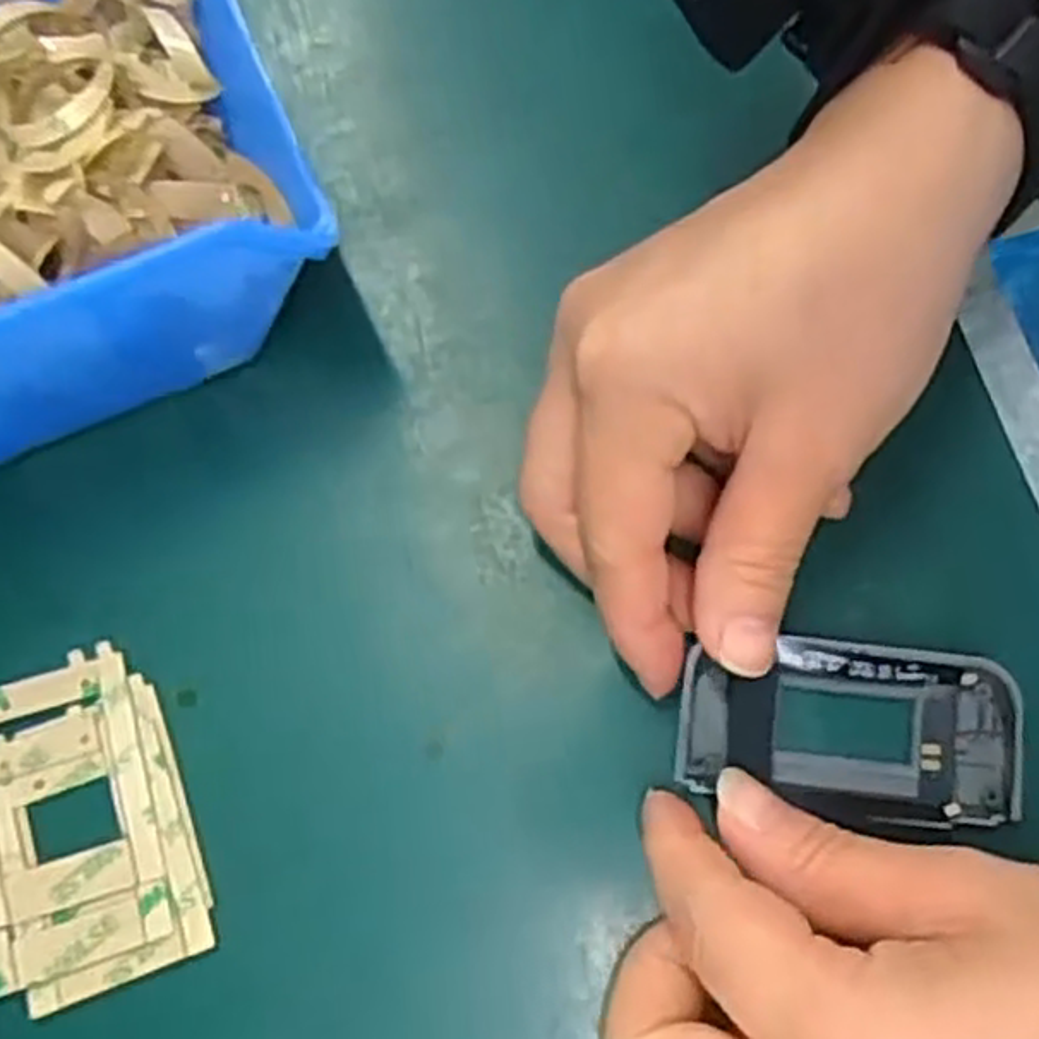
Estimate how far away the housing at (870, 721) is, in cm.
25.7
